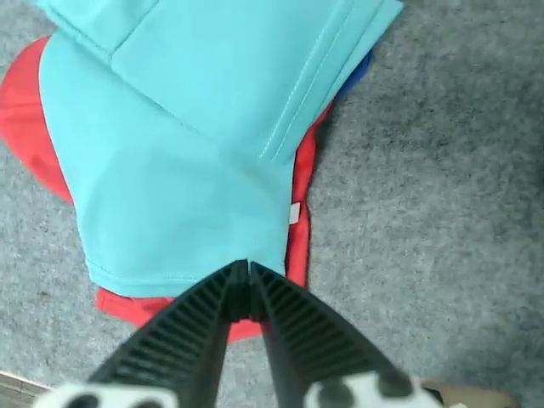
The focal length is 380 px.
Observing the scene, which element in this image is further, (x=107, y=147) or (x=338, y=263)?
(x=338, y=263)

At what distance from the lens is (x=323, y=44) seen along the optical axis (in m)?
0.174

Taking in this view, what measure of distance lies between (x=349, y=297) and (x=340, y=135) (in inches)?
4.21

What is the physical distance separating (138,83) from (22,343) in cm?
24.7

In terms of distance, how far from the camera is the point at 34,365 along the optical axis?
1.002 feet

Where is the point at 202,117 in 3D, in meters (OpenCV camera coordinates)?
(-0.033, -0.042, 0.184)

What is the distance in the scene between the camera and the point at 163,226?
8.65 inches

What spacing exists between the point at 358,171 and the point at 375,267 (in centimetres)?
6.4

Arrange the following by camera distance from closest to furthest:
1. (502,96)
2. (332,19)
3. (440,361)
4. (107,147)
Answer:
(332,19) → (107,147) → (502,96) → (440,361)

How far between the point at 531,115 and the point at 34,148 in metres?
0.306

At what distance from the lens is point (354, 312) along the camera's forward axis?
0.256m

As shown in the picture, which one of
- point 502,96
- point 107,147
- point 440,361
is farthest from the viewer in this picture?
point 440,361

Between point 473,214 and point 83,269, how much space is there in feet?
0.894

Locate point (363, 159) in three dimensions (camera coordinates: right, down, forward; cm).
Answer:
(5.9, -2.9, 24.3)

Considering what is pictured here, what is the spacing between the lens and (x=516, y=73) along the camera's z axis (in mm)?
222

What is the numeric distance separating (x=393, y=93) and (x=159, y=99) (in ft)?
0.454

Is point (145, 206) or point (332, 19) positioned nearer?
point (332, 19)

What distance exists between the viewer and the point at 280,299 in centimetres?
10.9

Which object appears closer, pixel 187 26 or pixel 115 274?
pixel 187 26

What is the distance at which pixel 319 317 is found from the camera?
0.099 meters

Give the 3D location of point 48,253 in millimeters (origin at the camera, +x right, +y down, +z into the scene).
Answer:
(-167, 37, 291)

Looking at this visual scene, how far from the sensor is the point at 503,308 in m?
0.240

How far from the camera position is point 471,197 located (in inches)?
9.25
